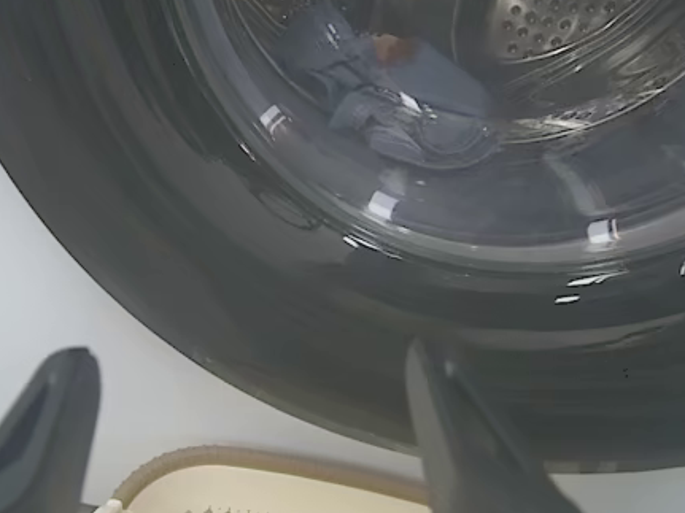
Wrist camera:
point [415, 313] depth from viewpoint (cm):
38
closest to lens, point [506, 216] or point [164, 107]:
point [164, 107]
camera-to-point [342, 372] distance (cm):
39
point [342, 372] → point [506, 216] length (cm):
11
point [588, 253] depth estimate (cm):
38
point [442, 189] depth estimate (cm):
40
